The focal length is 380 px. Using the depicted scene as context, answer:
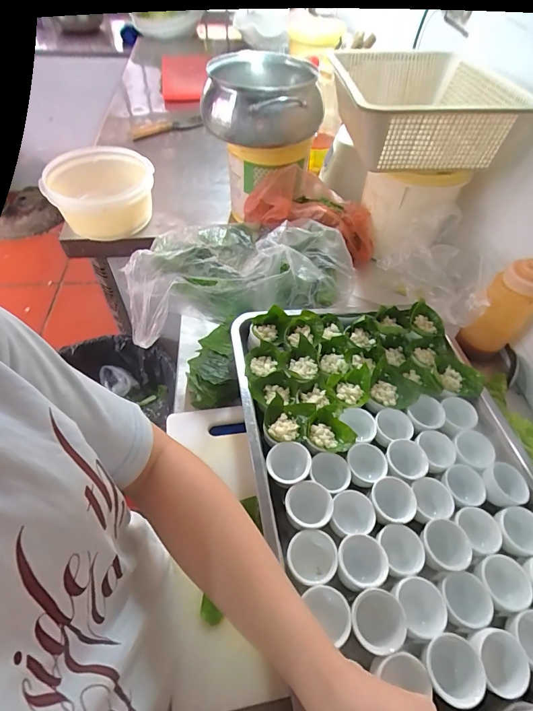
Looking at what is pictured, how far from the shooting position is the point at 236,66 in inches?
29.42

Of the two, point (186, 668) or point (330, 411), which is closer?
point (186, 668)

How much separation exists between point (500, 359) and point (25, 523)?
0.685 meters

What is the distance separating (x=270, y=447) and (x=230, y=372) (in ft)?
0.442

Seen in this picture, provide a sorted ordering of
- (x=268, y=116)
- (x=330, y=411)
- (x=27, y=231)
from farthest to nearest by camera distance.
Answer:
(x=27, y=231) > (x=268, y=116) > (x=330, y=411)

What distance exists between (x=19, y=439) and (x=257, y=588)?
184 millimetres

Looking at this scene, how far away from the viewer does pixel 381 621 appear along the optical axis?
36.0cm

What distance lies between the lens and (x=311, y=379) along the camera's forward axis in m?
0.518

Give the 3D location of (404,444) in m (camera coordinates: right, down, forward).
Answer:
(0.175, 0.113, 0.484)

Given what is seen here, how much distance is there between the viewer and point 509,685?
0.352m

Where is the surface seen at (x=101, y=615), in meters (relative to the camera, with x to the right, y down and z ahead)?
(-0.114, 0.178, 0.262)

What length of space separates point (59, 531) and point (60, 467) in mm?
34

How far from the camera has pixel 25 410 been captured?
0.214 m

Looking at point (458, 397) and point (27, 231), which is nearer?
point (458, 397)

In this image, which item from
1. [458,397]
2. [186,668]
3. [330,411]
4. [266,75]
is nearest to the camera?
[186,668]

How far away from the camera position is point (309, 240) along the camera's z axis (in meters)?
0.604

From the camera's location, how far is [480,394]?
535 millimetres

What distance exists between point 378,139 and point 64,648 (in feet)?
2.139

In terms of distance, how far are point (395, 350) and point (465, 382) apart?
4.18 inches

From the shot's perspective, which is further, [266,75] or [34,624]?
[266,75]

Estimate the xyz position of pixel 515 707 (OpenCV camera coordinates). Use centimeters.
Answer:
(21.3, 30.0, 32.6)

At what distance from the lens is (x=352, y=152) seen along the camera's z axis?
2.615 feet

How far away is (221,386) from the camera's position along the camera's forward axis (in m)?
0.515
